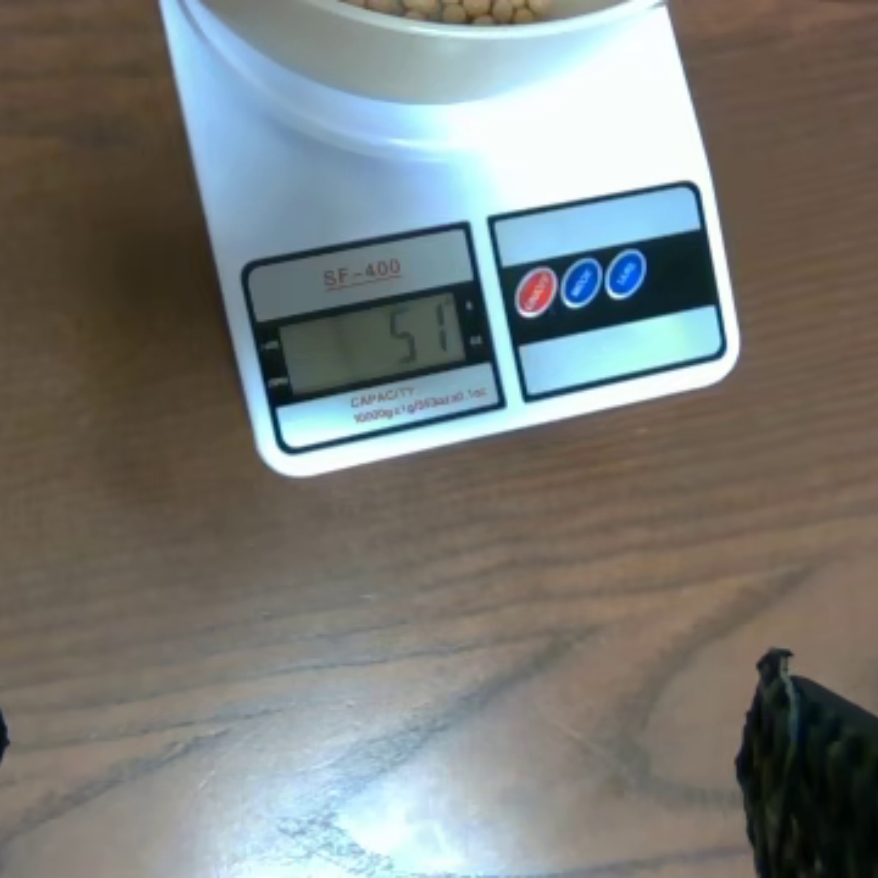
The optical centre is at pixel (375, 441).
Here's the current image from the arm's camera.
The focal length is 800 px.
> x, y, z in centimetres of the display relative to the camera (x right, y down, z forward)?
[0.3, -2.8, 22.6]
